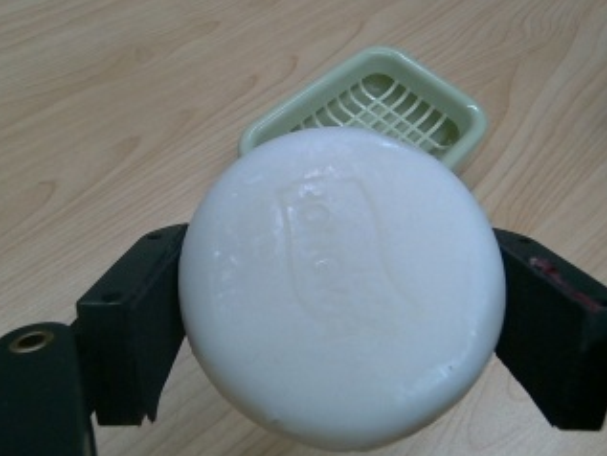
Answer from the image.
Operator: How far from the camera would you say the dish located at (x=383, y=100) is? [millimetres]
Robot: 244 mm
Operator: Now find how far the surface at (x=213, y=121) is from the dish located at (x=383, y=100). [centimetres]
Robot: 10.1 cm
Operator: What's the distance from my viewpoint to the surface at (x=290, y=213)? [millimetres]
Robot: 78 mm
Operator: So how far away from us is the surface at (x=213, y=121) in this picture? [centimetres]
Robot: 24.3 cm
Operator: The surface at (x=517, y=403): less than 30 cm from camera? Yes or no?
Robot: Yes
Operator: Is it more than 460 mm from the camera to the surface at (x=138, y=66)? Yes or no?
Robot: No
